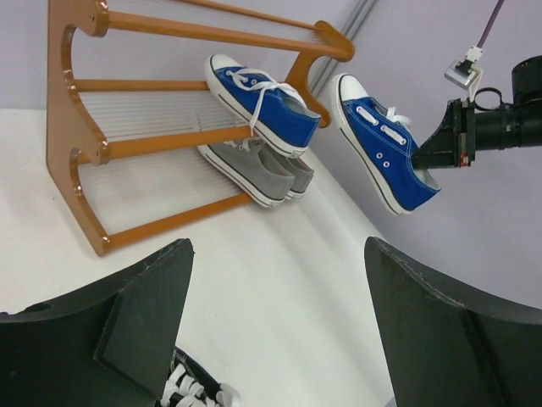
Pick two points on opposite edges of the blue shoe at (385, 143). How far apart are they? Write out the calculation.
Actual span ≈ 23.6 cm
Edges: (342, 74), (422, 203)
Apparent span = √((422 − 342)² + (203 − 74)²) = 152 px
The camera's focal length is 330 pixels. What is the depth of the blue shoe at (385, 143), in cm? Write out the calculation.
Depth = focal length × actual span ÷ apparent span = 330 × 23.6 ÷ 152 = 51.2 cm
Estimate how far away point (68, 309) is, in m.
0.070
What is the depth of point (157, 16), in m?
0.357
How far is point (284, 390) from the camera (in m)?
0.448
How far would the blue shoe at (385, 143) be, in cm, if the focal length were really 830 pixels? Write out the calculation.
Depth = focal length × actual span ÷ apparent span = 830 × 23.6 ÷ 152 = 128.9 cm
